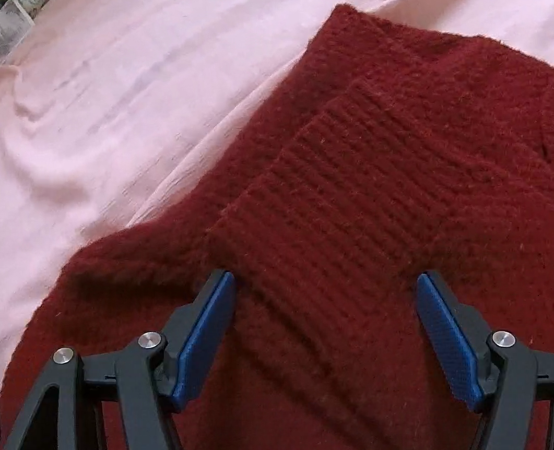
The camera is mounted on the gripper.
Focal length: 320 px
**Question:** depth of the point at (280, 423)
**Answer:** 3.9 inches.

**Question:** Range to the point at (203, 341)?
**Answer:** 3.4 inches.

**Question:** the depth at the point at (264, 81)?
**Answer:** 6.6 inches.

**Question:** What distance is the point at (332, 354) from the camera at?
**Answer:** 3.9 inches.

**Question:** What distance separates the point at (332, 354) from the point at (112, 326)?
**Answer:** 3.5 inches.

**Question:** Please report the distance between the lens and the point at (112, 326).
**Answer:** 4.6 inches.

